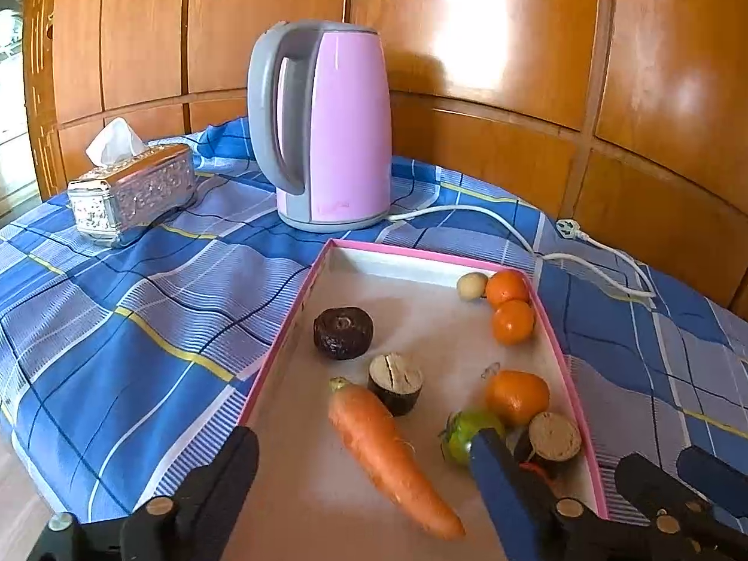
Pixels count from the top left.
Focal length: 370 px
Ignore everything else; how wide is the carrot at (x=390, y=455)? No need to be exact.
about 25 mm

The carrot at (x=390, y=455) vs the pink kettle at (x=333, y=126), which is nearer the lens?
the carrot

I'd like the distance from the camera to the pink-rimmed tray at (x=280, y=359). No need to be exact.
about 225 mm

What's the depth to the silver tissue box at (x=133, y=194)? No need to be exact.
about 383 mm

